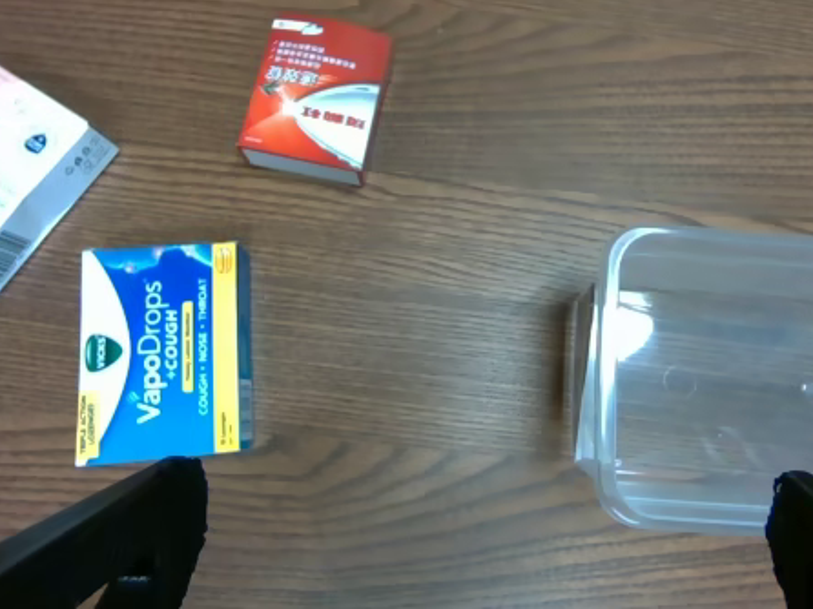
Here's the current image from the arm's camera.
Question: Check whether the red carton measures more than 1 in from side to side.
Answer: yes

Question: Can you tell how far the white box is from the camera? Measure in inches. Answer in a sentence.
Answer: The white box has a depth from the camera of 12.2 in.

